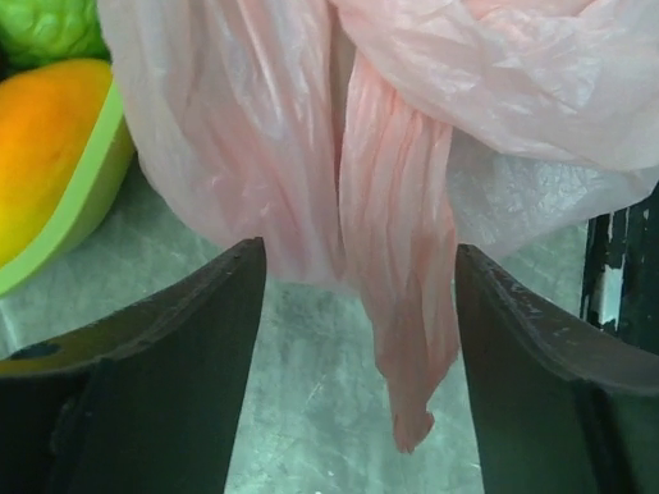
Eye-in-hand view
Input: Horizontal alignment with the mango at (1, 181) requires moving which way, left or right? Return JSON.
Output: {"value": "left"}
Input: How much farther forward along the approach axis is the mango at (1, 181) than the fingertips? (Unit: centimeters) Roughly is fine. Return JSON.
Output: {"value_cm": 5}
